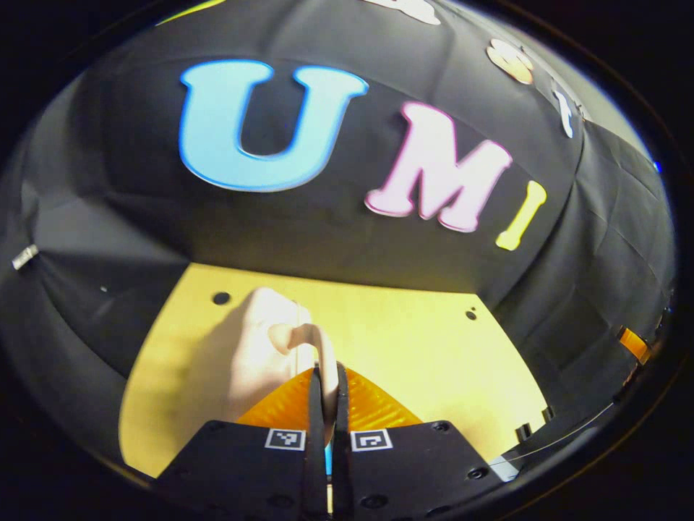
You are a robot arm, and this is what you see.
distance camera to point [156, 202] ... 33cm
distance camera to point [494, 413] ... 34cm
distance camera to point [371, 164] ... 38cm
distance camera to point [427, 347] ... 49cm
